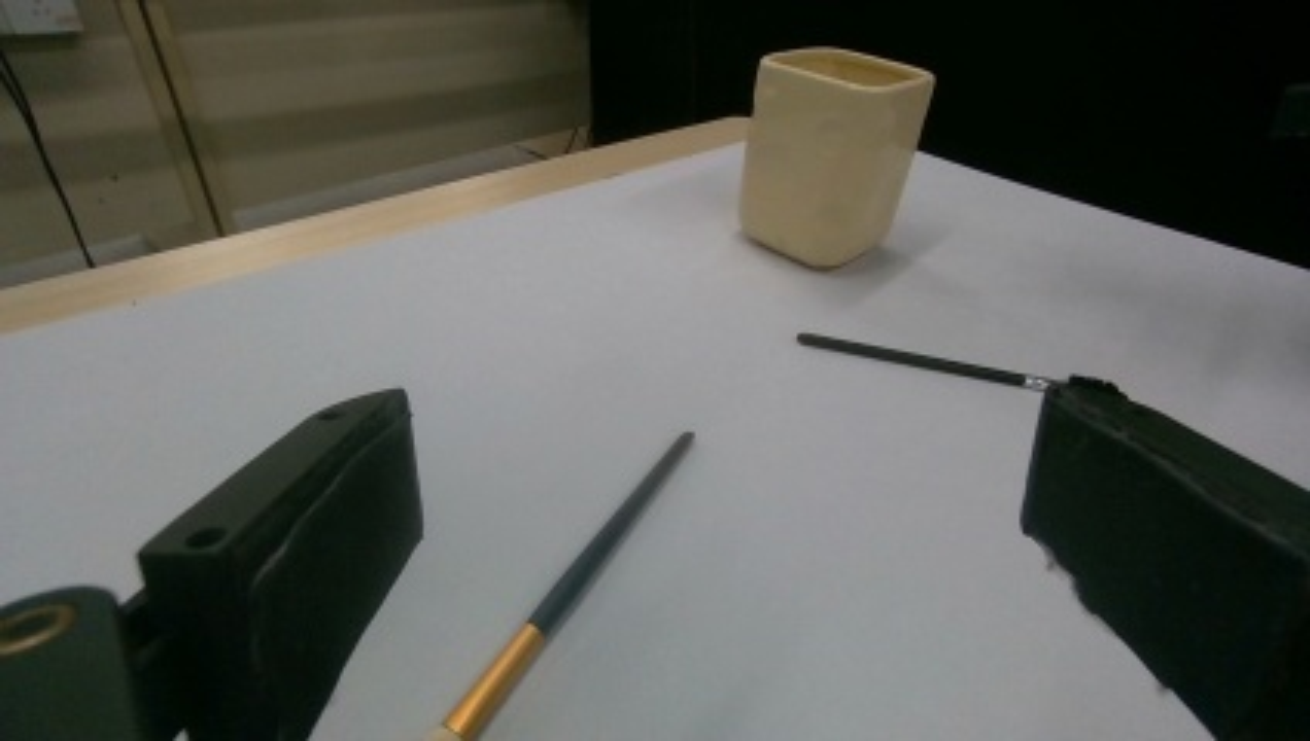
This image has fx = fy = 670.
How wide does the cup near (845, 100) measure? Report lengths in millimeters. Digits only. 95
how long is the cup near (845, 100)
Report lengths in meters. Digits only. 0.135
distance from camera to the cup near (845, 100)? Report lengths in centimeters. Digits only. 35.1
